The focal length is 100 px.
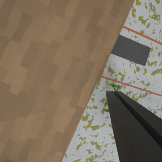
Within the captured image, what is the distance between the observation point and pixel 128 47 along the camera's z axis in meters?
0.129

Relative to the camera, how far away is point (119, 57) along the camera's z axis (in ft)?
0.423

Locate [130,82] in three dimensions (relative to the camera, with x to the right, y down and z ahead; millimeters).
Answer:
(68, 2, 134)

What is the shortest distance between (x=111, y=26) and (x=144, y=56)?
0.060m

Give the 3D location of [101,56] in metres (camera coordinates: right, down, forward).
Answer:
(0.026, -0.031, 0.125)

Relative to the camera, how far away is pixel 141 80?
0.135m

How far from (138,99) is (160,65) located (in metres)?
0.058

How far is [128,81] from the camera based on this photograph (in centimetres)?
13.3

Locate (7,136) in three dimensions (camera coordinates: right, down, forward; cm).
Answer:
(-8.2, 6.2, 12.0)

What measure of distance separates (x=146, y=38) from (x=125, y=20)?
0.125 feet

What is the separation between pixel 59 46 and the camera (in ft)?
0.387

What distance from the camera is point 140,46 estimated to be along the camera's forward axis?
131 millimetres

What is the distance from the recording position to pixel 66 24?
0.117m

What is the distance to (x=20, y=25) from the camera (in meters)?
0.112

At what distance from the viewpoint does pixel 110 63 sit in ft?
0.420
